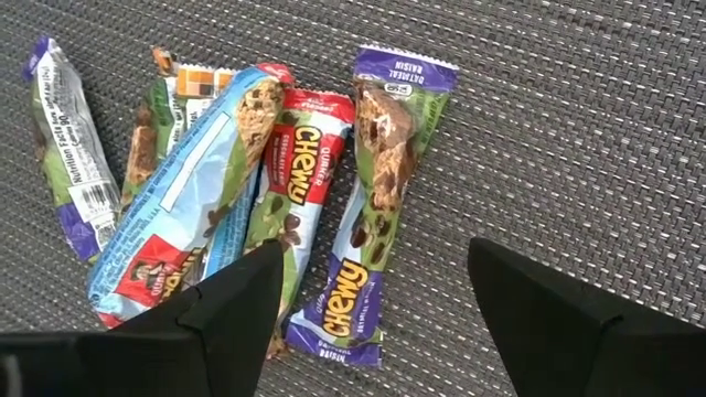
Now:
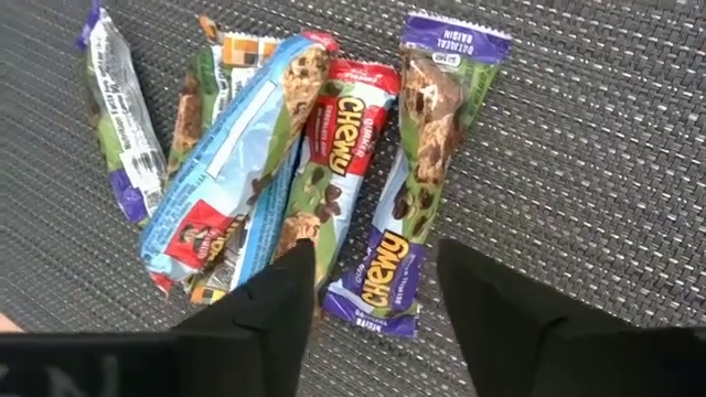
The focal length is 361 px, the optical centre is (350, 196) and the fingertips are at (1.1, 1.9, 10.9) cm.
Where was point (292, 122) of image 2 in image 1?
[248, 153]
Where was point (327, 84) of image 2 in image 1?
[283, 114]
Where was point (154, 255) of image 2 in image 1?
[103, 295]
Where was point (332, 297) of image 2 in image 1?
[294, 328]
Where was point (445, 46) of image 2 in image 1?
[396, 77]
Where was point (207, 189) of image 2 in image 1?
[161, 223]
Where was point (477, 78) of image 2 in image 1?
[428, 107]
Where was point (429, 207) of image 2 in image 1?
[387, 234]
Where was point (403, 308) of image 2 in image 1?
[365, 336]
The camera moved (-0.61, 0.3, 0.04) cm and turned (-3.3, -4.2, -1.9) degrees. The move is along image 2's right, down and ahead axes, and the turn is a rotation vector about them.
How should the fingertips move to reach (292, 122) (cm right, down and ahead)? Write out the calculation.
Same point in image 1: (248, 153)
Lens distortion: small
Corrected for the turn = (248, 153) rotated by (3.3, 4.2, 1.9) degrees = (277, 130)
Parallax in x = 277 - 292 = -15 px
Pixels from centre = 277 - 350 = -73 px
Depth = (focal length * move right - pixels from centre * move ahead) / parallax = (361 * (-0.61) - (-73) * 0.04) / (-15) = (-220.21 - (-2.92)) / (-15) = -217.29 / (-15) = 14.5 cm
Right of the camera = (x - centre x) * depth / focal length = (292 - 350) * 14.5 / 361 = -2.3 cm
Down from the camera = (y - centre y) * depth / focal length = (122 - 196) * 14.5 / 361 = -3.0 cm
Offset = (right, down, depth) - fingertips = (-2.3, -3.0, 14.5) - (1.1, 1.9, 10.9) = (-3.4, -4.9, 3.6) cm
Between the fingers? no
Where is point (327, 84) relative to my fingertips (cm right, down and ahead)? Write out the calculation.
Same point in image 1: (283, 114)
Lens distortion: small
Corrected for the turn = (283, 114) rotated by (3.3, 4.2, 1.9) degrees = (312, 91)
Parallax in x = 312 - 327 = -15 px
Pixels from centre = 312 - 350 = -38 px
Depth = (focal length * move right - pixels from centre * move ahead) / parallax = (361 * (-0.61) - (-38) * 0.04) / (-15) = (-220.21 - (-1.52)) / (-15) = -218.69 / (-15) = 14.6 cm
Right of the camera = (x - centre x) * depth / focal length = (327 - 350) * 14.6 / 361 = -0.9 cm
Down from the camera = (y - centre y) * depth / focal length = (84 - 196) * 14.6 / 361 = -4.5 cm
Offset = (right, down, depth) - fingertips = (-0.9, -4.5, 14.6) - (1.1, 1.9, 10.9) = (-2.0, -6.4, 3.7) cm
Between the fingers? no
